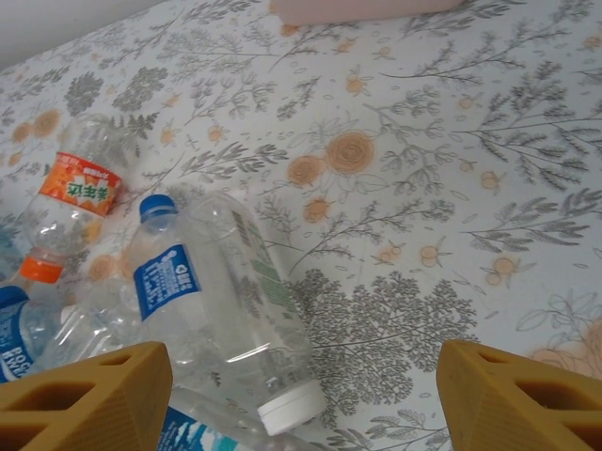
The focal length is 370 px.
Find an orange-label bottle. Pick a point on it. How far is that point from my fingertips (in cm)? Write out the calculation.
Where the fingertips would meet: at (304, 359), depth ≈ 9.4 cm
Orange-label bottle: at (78, 182), depth ≈ 32.3 cm
Ahead = object depth - fingertip depth = 32.3 - 9.4 = 22.9 cm
Right of the fingertips ≈ -19.7 cm
Down from the fingertips ≈ -7.1 cm
Total distance = √(ahead² + right² + down²) = √(22.9² + (-19.7)² + (-7.1)²) = 31.0 cm
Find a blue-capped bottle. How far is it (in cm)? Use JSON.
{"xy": [30, 323], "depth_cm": 29.0}
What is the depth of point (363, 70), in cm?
32.6
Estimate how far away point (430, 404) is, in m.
0.231
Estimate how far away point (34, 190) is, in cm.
41.9
